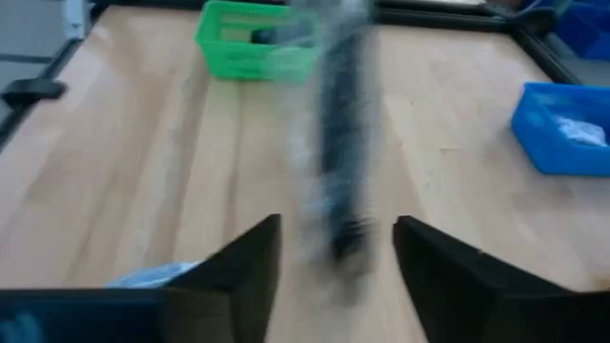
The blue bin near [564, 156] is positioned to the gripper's right.
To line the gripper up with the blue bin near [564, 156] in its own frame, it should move 27 centimetres right and 4 centimetres down.
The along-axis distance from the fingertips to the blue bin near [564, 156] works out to 22 centimetres.
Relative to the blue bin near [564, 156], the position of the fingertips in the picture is lower.
